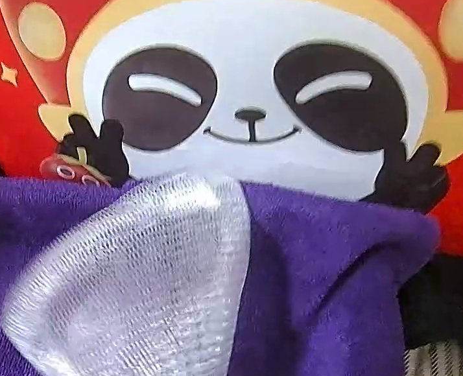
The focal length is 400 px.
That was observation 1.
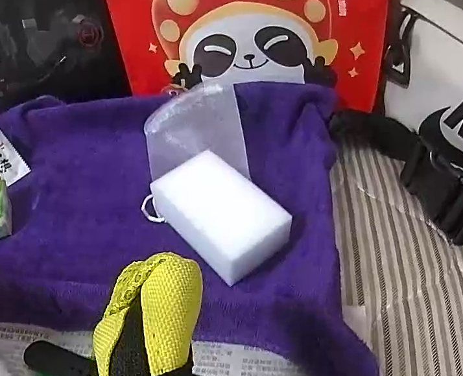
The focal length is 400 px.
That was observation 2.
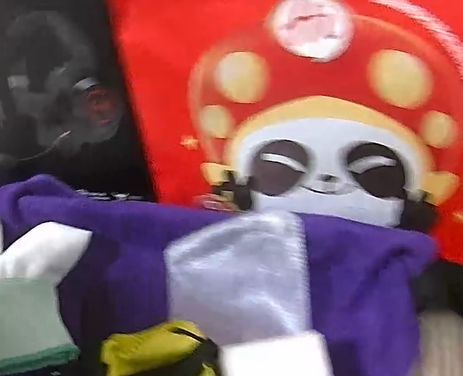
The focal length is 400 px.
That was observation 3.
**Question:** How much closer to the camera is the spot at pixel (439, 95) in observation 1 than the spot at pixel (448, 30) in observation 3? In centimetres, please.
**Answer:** 5.4

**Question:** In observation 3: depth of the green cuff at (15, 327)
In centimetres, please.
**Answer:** 20.3

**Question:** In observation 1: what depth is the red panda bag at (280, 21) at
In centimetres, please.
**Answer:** 10.0

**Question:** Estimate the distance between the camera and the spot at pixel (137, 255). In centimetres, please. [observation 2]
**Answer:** 25.9

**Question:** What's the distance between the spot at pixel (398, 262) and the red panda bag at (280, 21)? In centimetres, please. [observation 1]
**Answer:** 8.4

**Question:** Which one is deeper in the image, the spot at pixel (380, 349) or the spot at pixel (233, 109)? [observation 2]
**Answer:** spot at pixel (233, 109)

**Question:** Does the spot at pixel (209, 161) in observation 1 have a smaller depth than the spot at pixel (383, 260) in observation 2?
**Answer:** Yes.

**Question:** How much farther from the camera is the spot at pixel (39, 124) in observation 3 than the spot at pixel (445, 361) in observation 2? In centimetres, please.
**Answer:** 6.1

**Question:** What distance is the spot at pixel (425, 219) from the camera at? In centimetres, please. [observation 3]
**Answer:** 22.6

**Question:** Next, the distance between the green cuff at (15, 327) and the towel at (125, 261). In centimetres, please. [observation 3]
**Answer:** 8.9

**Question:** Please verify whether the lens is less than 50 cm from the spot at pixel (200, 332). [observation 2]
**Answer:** Yes.

